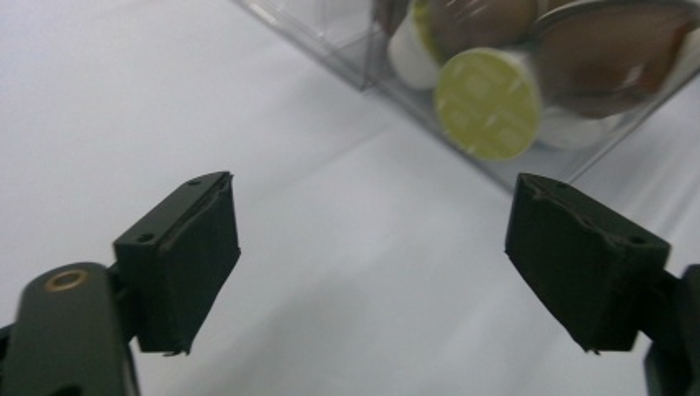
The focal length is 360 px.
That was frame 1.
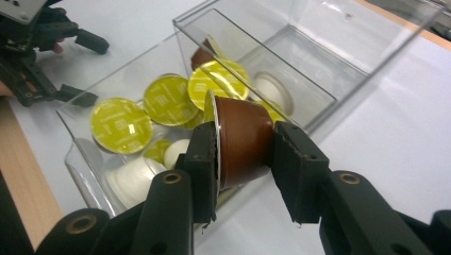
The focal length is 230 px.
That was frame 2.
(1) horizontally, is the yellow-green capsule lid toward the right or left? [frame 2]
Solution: left
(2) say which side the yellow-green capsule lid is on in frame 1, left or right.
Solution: right
